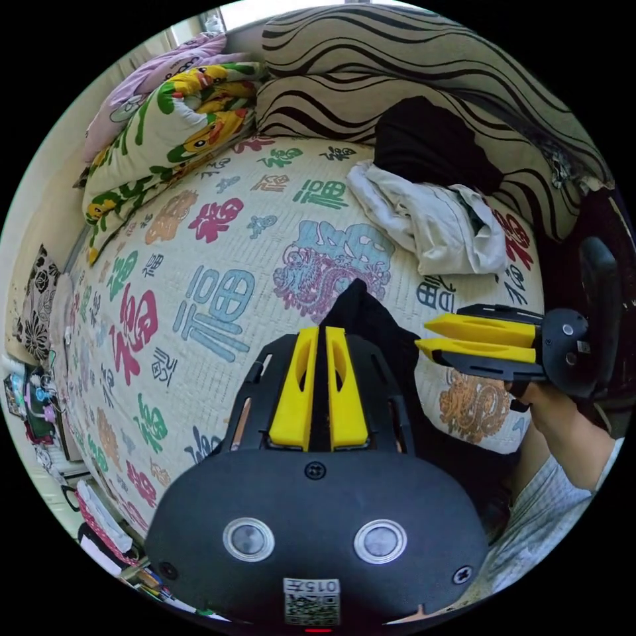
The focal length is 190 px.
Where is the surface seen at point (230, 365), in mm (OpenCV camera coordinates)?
(-148, 65, 273)

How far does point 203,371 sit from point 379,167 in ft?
1.655

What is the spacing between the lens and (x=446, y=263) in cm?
24.4

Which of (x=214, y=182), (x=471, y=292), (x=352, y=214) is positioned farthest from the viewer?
(x=214, y=182)

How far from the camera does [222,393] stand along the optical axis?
0.865 feet

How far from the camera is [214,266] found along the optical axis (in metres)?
0.317

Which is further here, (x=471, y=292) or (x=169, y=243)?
(x=169, y=243)

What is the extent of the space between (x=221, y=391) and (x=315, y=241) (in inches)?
11.82

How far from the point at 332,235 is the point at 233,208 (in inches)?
9.89

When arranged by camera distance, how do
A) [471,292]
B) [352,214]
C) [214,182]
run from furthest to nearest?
[214,182]
[352,214]
[471,292]

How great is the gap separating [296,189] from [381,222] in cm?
21.7

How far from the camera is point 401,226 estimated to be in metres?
0.262

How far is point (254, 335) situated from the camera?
28.1 cm

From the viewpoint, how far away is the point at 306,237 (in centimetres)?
31.4

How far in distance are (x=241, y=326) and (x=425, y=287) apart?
312mm

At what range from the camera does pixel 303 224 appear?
32.2cm

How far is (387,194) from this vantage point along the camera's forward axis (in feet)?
0.902

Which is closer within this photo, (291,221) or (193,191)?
(291,221)

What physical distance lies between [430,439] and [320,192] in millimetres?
507

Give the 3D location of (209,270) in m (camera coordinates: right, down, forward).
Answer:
(-0.220, -0.106, 0.316)

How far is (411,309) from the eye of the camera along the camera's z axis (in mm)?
273

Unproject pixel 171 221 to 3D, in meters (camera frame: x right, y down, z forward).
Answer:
(-0.426, -0.291, 0.370)
